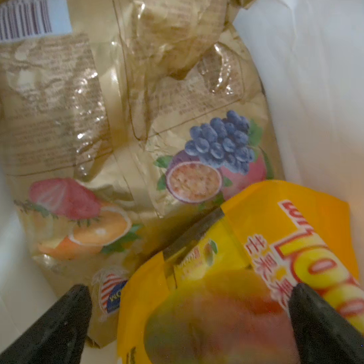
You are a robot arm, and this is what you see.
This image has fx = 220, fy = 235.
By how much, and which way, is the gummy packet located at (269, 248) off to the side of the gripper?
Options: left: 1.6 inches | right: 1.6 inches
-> right: 1.6 inches
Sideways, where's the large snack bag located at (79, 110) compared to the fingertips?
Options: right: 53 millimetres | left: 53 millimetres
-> left: 53 millimetres
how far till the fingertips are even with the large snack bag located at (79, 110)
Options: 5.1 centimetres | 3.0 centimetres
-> 5.1 centimetres
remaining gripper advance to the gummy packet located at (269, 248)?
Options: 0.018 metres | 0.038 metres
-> 0.018 metres
